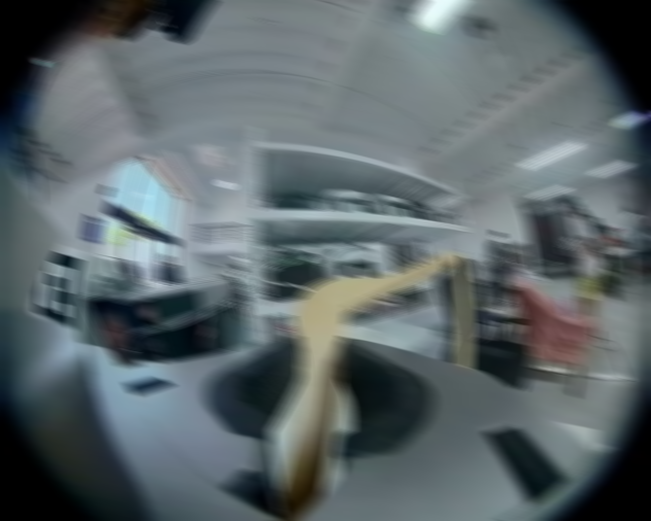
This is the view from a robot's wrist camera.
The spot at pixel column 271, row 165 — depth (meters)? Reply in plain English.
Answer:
Relative to the camera, the spot at pixel column 271, row 165 sits at a depth of 0.856 m.
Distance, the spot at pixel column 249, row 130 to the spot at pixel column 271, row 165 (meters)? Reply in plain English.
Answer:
The spot at pixel column 249, row 130 and the spot at pixel column 271, row 165 sit about 0.890 m from each other.
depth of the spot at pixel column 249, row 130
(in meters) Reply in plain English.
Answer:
Measured from the camera, the spot at pixel column 249, row 130 is 1.195 m away.
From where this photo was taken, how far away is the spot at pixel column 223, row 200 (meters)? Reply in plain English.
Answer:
From where the picture was taken, the spot at pixel column 223, row 200 is about 5.735 m away.
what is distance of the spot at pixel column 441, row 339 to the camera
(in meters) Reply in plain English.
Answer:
The range from the camera to the spot at pixel column 441, row 339 is 0.921 m.
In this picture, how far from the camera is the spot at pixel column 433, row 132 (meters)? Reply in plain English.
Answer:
The spot at pixel column 433, row 132 lies at roughly 1.523 m from the camera.
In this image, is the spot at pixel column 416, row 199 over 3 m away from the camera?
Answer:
No
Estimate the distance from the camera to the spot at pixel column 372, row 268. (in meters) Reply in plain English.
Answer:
The scene depth at the spot at pixel column 372, row 268 is 0.953 m.
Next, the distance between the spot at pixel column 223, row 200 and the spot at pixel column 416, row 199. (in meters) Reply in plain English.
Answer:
Taking depth into account, the spot at pixel column 223, row 200 and the spot at pixel column 416, row 199 are 7.124 m apart.
